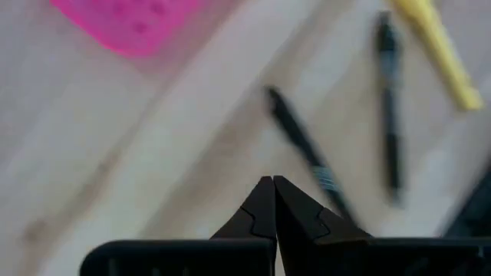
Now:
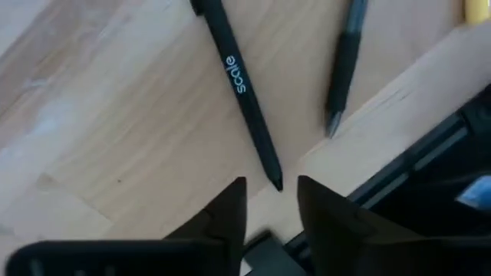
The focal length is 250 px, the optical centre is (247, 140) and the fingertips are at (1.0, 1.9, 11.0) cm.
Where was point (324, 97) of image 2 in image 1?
[386, 178]
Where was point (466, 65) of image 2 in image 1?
[476, 137]
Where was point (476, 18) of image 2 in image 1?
[471, 106]
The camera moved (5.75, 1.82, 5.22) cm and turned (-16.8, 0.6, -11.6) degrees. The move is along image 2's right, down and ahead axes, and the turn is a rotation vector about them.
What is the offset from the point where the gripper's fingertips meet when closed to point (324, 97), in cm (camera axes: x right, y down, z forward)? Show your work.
Match in image 1: (386, 178)
Lens distortion: small
Without the rotation = (386, 178) rotated by (16.8, -0.6, 11.6) degrees = (377, 131)
Disparity in x = 377 − 324 = 53 px
Pixels from centre = 377 − 247 = 130 px
Depth = (focal length × move right − pixels from centre × move ahead) ÷ disparity = (250 × 5.75 − 130 × 5.22) ÷ 53 = (1437.5 − 678.6) ÷ 53 = 758.9 ÷ 53 = 14.3 cm
Right of the camera = (x − centre x) × depth ÷ focal length = (324 − 247) × 14.3 ÷ 250 = 4.4 cm
Down from the camera = (y − centre y) × depth ÷ focal length = (97 − 140) × 14.3 ÷ 250 = -2.5 cm
From the fingertips = (right, down, depth) − fingertips = (4.4, -2.5, 14.3) − (1.0, 1.9, 11.0) = (3.4, -4.4, 3.3) cm
Would the fingertips close on that exact spot? no
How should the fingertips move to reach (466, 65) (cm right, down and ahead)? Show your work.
Match in image 1: (476, 137)
Lens distortion: small
Without the rotation = (476, 137) rotated by (16.8, -0.6, 11.6) degrees = (479, 110)
Disparity in y = 110 − 65 = 45 px
Pixels from centre = 110 − 140 = -30 px
Depth = (focal length × move down − pixels from centre × move ahead) ÷ disparity = (250 × 1.82 − (-30) × 5.22) ÷ 45 = (455 − (-156.6)) ÷ 45 = 611.6 ÷ 45 = 13.6 cm
Right of the camera ≈ 12.1 cm
Down from the camera ≈ -4.2 cm
From the fingertips = (right, down, depth) − fingertips = (12.1, -4.2, 13.6) − (1.0, 1.9, 11.0) = (11.1, -6.1, 2.6) cm
Would the fingertips close on that exact spot? no
